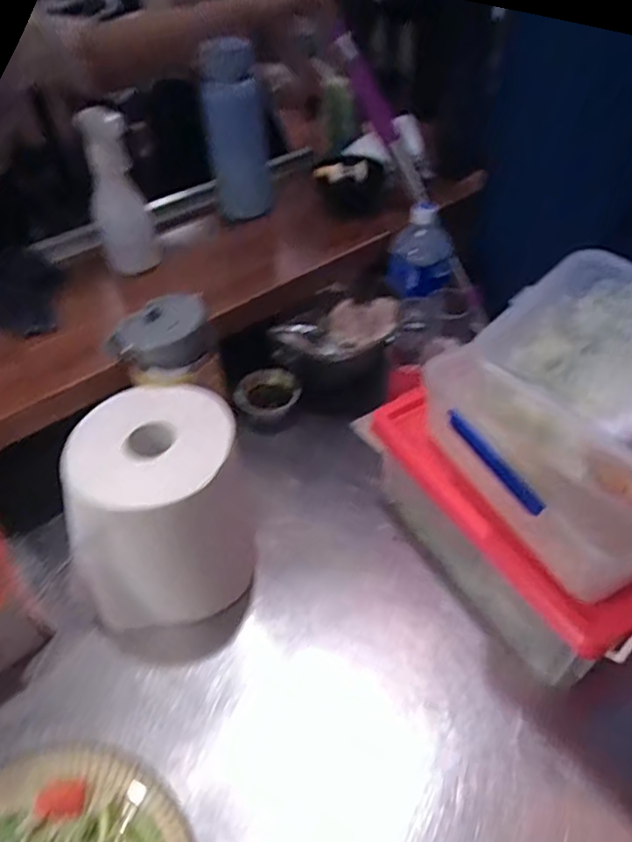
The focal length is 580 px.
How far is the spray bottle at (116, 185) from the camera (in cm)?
71.3
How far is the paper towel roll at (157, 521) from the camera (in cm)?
57.5
